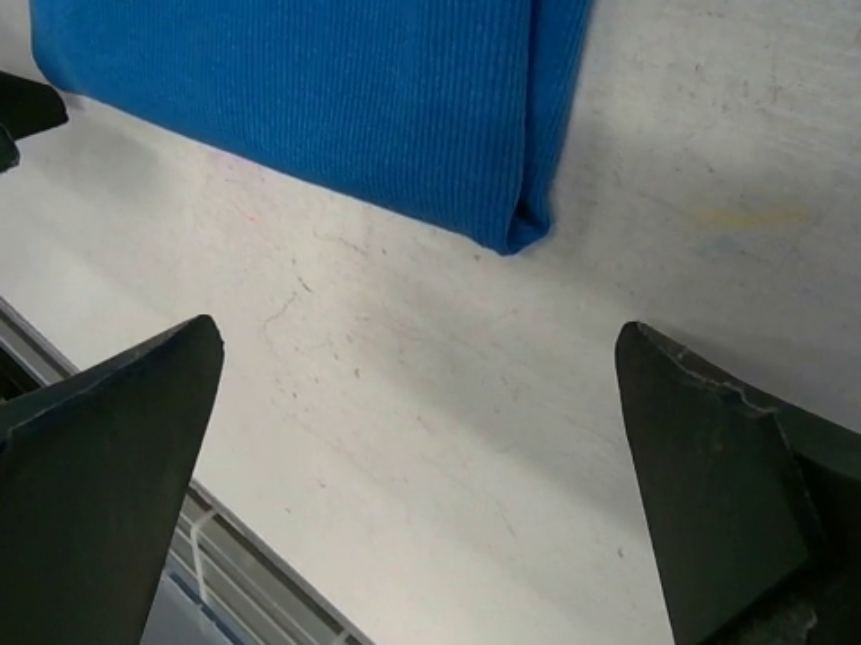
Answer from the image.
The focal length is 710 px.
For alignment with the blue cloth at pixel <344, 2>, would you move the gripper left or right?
Left.
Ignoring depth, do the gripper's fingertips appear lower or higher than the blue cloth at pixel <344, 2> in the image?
Lower.
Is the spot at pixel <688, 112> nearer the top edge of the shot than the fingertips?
Yes.
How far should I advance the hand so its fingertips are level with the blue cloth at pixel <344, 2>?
57 millimetres.
